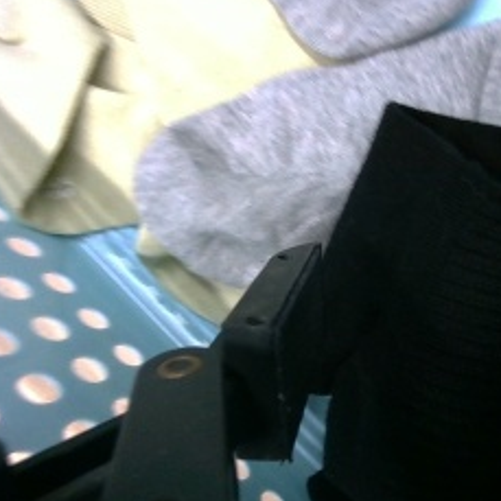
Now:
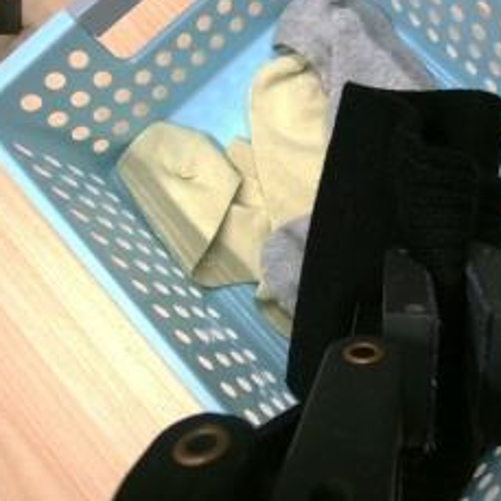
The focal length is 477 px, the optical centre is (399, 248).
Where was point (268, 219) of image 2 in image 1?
[157, 114]
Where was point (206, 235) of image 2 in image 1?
[44, 142]
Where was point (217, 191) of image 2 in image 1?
[60, 63]
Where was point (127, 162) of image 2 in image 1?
out of view
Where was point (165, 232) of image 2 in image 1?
out of view
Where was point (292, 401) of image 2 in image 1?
hidden
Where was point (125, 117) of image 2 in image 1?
out of view
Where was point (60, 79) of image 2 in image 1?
out of view
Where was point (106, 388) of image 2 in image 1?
out of view
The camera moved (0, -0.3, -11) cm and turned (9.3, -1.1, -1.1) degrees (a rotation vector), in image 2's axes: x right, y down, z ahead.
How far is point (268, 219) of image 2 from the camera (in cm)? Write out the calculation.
In image 1: (157, 114)
Lens distortion: small
With the camera's turn undone = (157, 114) rotated by (-9.3, 1.1, 1.1) degrees = (178, 191)
Parallax in x = 178 − 268 = -90 px
Pixels from centre = 178 − 399 = -221 px
Depth = (focal length × move right − pixels from centre × move ahead) ÷ parallax = (477 × 0 − (-221) × (-11)) ÷ (-90) = (0 − 2431) ÷ (-90) = -2431 ÷ (-90) = 27.0 cm
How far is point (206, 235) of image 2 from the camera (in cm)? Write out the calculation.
In image 1: (44, 142)
Lens distortion: small
With the camera's turn undone = (44, 142) rotated by (-9.3, 1.1, 1.1) degrees = (67, 216)
Parallax in x = 67 − 206 = -139 px
Pixels from centre = 67 − 399 = -332 px
Depth = (focal length × move right − pixels from centre × move ahead) ÷ parallax = (477 × 0 − (-332) × (-11)) ÷ (-139) = (0 − 3652) ÷ (-139) = -3652 ÷ (-139) = 26.3 cm
